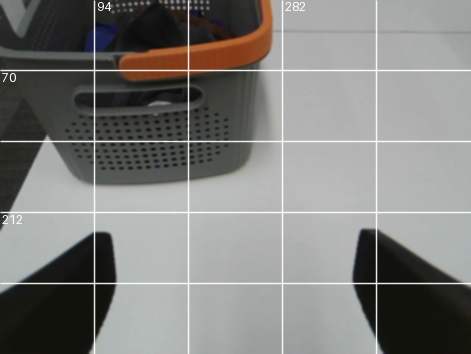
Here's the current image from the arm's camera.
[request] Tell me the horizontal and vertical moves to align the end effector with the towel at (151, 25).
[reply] Centering the claw on the towel at (151, 25) means moving it 10.7 centimetres to the left and 6.8 centimetres up.
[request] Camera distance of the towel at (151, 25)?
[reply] From where the picture was taken, the towel at (151, 25) is about 49.9 centimetres away.
